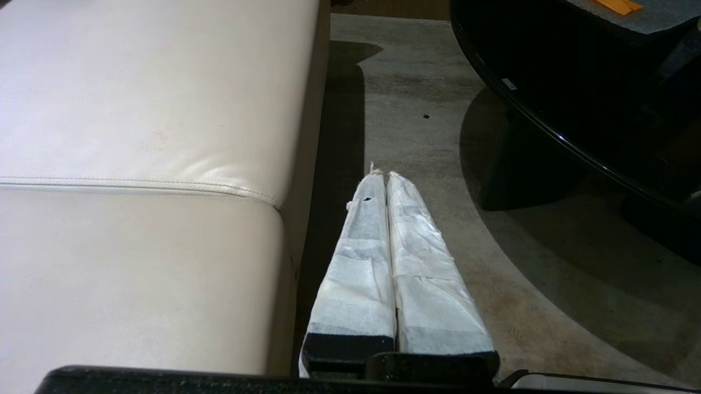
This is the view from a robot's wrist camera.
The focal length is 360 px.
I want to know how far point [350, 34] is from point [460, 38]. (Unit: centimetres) 87.0 centimetres
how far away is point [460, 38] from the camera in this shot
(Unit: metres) 0.578 metres
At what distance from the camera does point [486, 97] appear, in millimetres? 1144 millimetres
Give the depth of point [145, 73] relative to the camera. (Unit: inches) 18.3 inches
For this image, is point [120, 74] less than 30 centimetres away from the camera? Nope
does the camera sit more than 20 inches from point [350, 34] Yep
